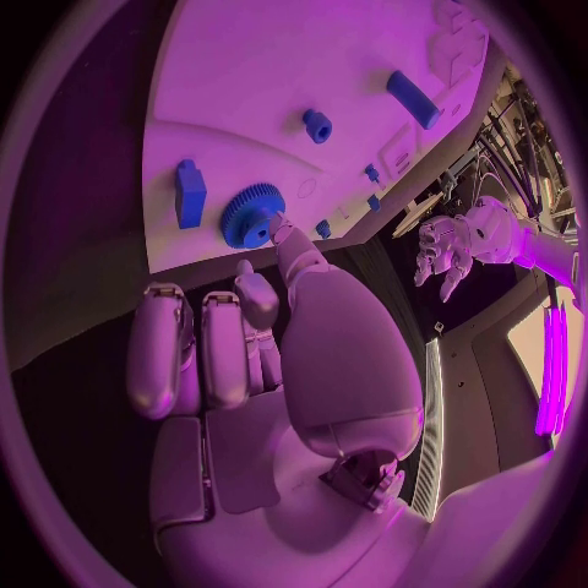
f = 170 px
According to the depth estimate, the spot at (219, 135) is 0.07 metres from the camera.
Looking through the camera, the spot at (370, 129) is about 0.11 metres away.
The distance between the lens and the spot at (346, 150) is 0.12 metres.
